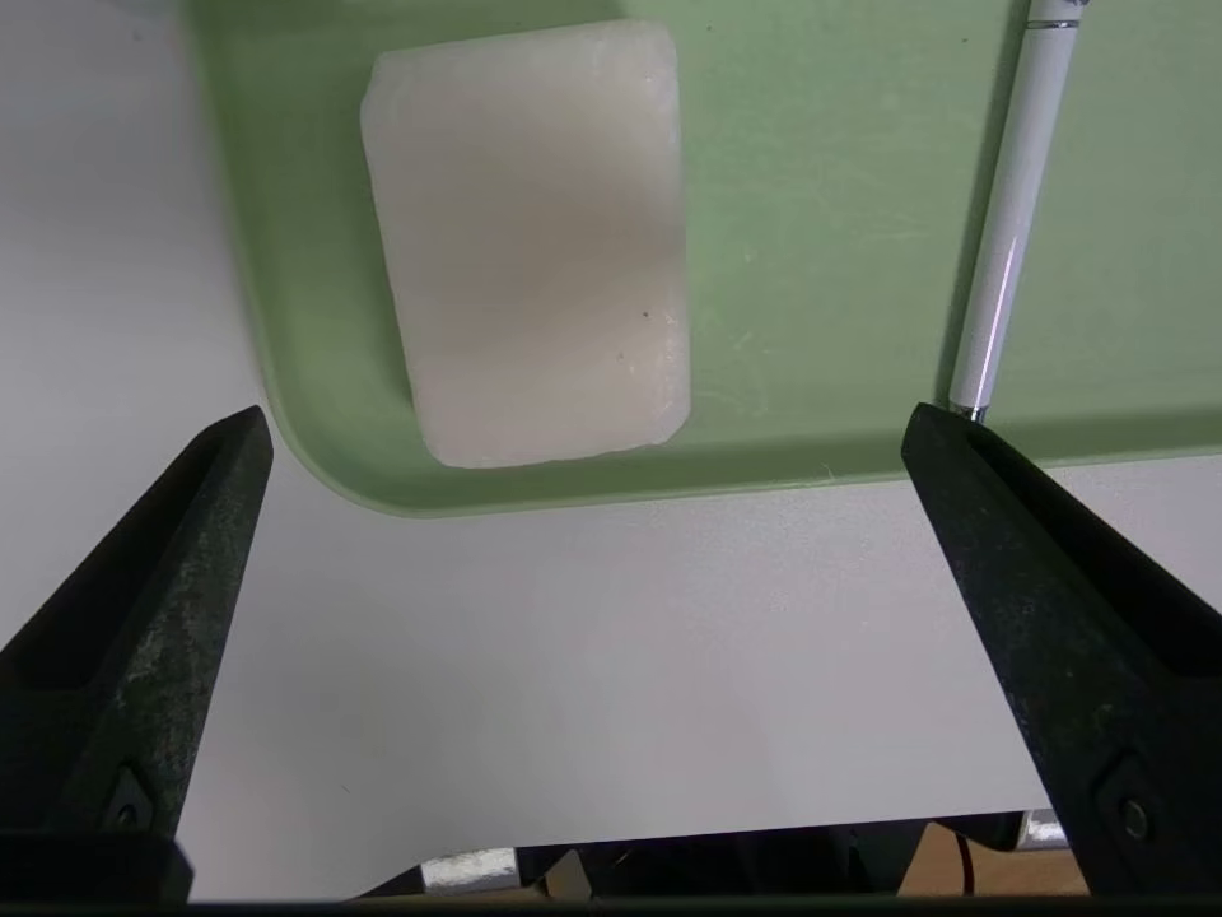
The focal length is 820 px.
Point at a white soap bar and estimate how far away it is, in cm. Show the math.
Pixel: (519, 125)
Edges: (388, 265), (682, 228)
Apparent size = sqrt((682 - 388)^2 + (265 - 228)^2) = 296 px
Physical size: about 5.8 cm
Distance = focal length * physical size / apparent size = 820 * 5.8 / 296 = 16.1 cm
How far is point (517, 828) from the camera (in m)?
0.275
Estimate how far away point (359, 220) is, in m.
0.184
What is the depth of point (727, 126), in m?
0.177
